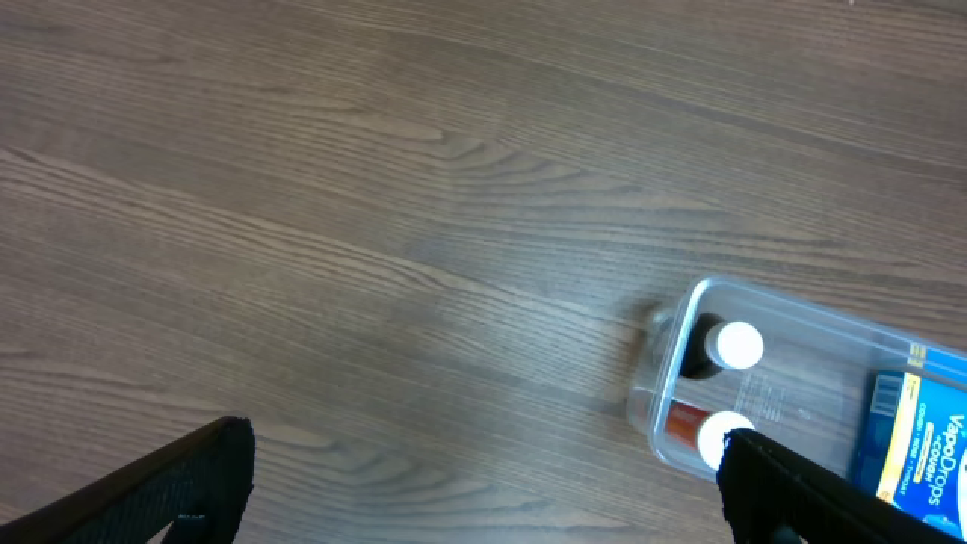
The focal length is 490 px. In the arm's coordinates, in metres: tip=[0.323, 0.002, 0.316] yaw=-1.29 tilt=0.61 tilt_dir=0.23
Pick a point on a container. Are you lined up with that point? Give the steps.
Container: at (801, 392)
Where the gripper would land if lowered vertically: (468, 369)
Offset right in the picture ≈ 0.289 m
Offset up in the picture ≈ -0.017 m
Picture right, in the arm's axes = (cos(yaw), sin(yaw)) = (cos(-1.29), sin(-1.29)) = (0.277, -0.961)
Picture up, in the arm's axes = (-sin(yaw), cos(yaw)) = (0.961, 0.277)
Move = offset right × picture right + offset up × picture up = 0.289 × (0.277, -0.961) + (-0.017) × (0.961, 0.277) = (0.064, -0.282) m
Target = tip + move = (0.323, 0.002) + (0.064, -0.282) = (0.387, -0.280) m
Length of the move = √(0.064² + (-0.282)²) = 0.289 m
Lined up (within 0.02 m)? 0.289 ≥ 0.02, so no
